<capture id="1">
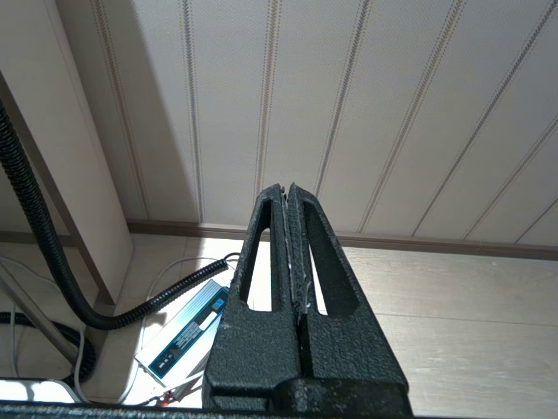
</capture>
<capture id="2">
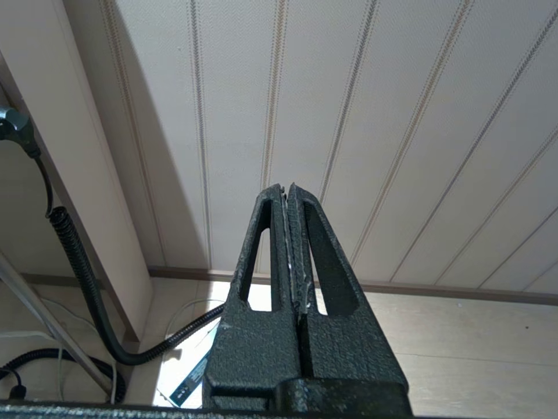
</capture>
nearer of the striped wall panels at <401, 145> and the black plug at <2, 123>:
the black plug
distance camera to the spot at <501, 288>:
114.0 centimeters
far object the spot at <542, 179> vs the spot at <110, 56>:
the spot at <542, 179>
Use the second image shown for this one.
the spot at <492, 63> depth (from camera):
65.6 centimeters
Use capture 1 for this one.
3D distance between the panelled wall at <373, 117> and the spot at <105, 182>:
54.1 centimeters
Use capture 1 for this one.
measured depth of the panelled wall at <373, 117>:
72.2 centimeters
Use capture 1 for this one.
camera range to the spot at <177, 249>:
92.0 centimeters
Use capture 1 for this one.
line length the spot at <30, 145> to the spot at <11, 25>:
14.7 centimeters
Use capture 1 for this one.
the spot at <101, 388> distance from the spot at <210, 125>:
55.3 centimeters
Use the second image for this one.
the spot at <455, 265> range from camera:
107.4 centimeters
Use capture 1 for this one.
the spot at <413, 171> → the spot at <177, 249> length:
57.5 centimeters
